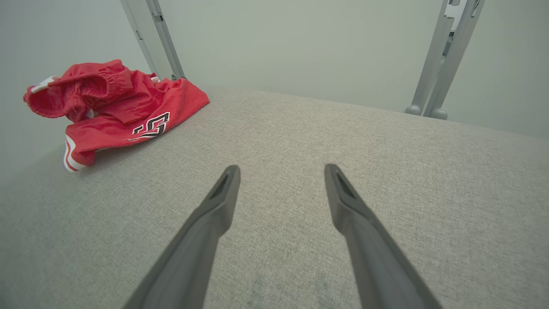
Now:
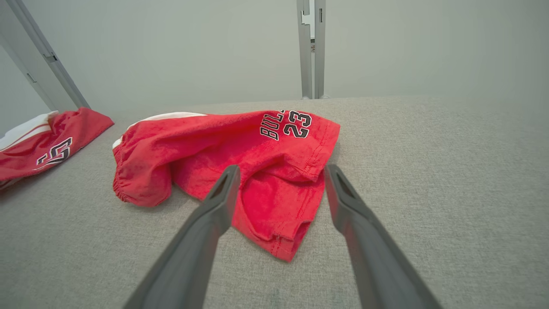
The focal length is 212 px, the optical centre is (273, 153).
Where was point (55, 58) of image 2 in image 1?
[161, 18]
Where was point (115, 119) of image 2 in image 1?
[211, 98]
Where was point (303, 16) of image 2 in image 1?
[449, 6]
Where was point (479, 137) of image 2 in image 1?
out of view
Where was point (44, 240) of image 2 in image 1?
[129, 236]
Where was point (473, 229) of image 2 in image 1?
out of view
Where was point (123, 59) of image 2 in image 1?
[223, 29]
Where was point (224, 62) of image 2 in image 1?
[328, 48]
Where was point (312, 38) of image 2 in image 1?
[452, 32]
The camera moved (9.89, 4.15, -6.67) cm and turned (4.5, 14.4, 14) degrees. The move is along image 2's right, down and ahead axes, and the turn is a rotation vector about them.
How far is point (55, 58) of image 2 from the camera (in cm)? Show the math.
Match in image 1: (161, 18)
Lens distortion: too large to triangulate
Depth by eye: about 81.0 cm
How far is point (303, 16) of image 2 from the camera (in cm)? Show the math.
Match in image 1: (449, 6)
Lens distortion: too large to triangulate
Depth by eye: about 62.6 cm
